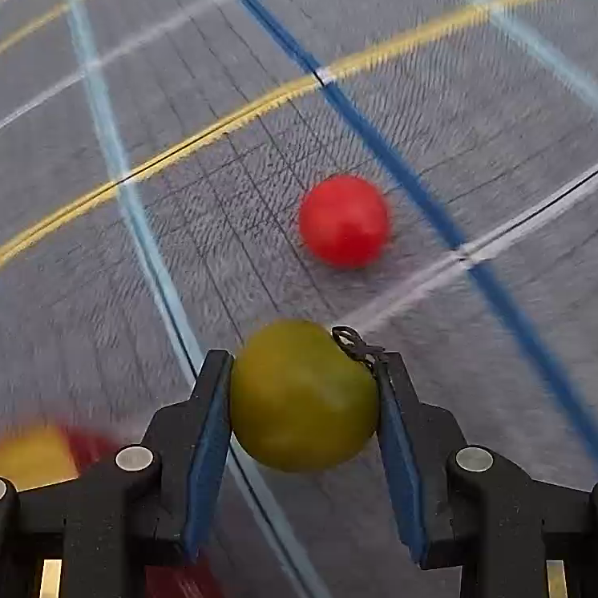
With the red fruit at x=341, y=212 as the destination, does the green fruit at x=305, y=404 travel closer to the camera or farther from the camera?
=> Farther
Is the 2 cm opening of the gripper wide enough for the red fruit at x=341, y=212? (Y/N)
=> N
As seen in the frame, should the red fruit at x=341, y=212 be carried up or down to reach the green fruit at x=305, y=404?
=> Down
